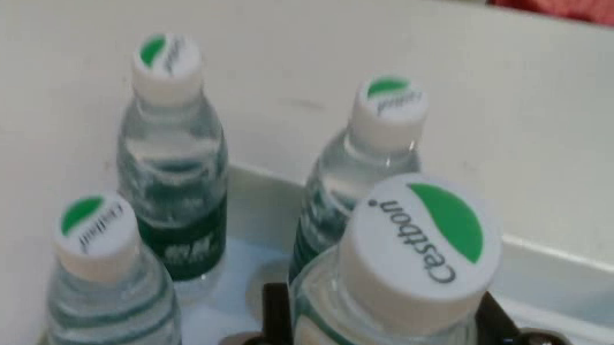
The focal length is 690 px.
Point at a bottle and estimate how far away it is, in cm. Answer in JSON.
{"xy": [113, 307], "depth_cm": 27.8}
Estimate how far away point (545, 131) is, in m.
0.55
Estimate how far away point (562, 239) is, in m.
0.49
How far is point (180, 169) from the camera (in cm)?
34.7
